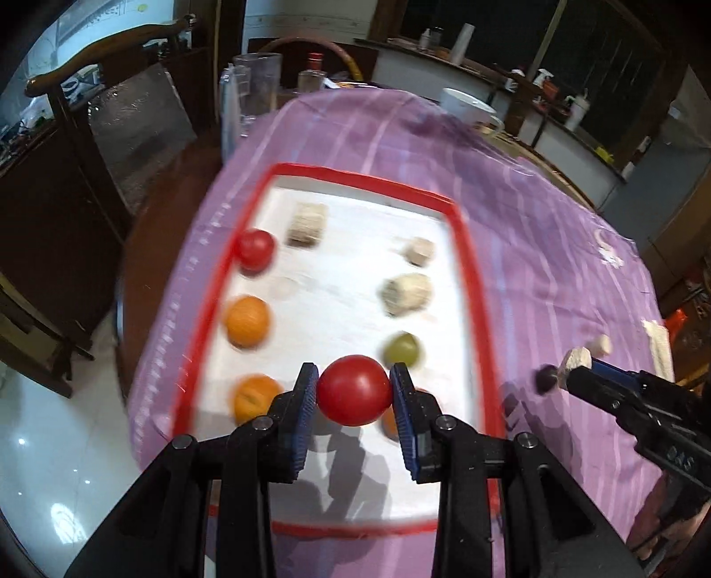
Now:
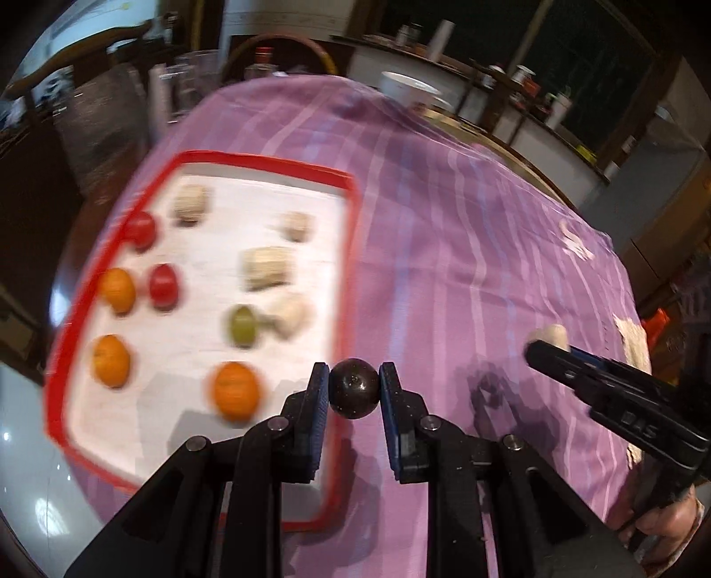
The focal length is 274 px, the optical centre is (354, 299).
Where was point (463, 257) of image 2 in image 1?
[541, 277]
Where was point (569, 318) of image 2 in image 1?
[611, 323]
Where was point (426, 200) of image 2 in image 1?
[502, 221]
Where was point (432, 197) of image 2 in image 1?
[504, 218]
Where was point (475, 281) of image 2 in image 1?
[549, 297]
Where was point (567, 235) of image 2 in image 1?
[602, 245]
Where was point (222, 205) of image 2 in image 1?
[333, 224]
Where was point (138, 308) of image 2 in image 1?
[273, 338]
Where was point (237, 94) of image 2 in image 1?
[319, 104]
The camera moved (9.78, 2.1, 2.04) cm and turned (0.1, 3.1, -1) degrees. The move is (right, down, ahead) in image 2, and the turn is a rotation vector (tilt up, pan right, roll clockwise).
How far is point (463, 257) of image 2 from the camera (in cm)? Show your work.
Same point in image 1: (541, 277)
Lens distortion: too large to triangulate
Depth by eye: about 27.0 cm
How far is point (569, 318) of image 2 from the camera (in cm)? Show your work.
Same point in image 1: (611, 323)
Lens distortion: too large to triangulate
Depth by eye: about 29.0 cm
